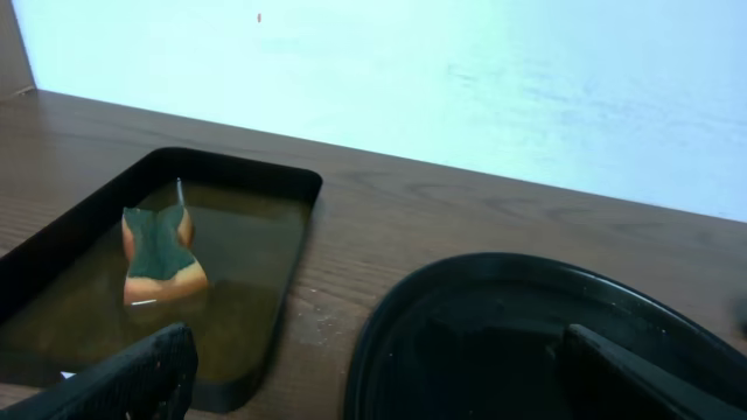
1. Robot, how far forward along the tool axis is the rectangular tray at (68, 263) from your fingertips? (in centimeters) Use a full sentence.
Along where the gripper points, the separation between its tips and the rectangular tray at (68, 263) is 17.8 cm.
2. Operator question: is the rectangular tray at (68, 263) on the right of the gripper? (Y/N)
N
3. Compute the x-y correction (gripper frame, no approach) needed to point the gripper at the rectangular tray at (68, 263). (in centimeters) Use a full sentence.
The sideways and vertical offset from the gripper's axis to the rectangular tray at (68, 263) is 24.5 cm to the left and 9.6 cm down.
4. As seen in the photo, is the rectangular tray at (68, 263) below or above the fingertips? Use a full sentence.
The rectangular tray at (68, 263) appears above the fingertips in the photo.
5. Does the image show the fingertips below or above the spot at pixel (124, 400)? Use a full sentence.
The fingertips appear above the spot at pixel (124, 400) in the image.
